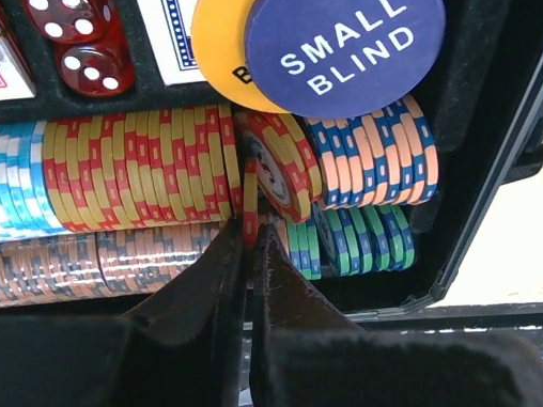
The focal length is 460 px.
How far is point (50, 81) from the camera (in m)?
0.124
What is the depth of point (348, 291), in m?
0.192
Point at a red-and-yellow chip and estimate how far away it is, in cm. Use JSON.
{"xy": [248, 199], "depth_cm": 12.8}
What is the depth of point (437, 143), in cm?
12.7
